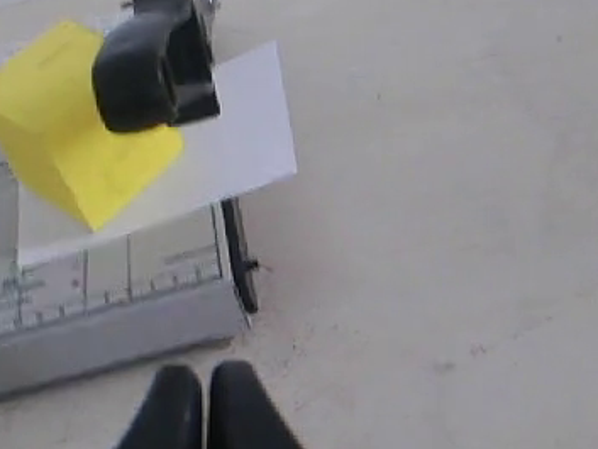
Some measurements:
The estimated distance from the surface at (326, 443) to the surface at (312, 190) is 134 millimeters.
From the viewpoint of this photo, the surface at (503, 55) is 446 millimeters away.
From the lens, the surface at (465, 183) is about 392 millimeters away.
Taking the surface at (439, 292) as the reference, the surface at (312, 190) is farther away by 56 millimeters.
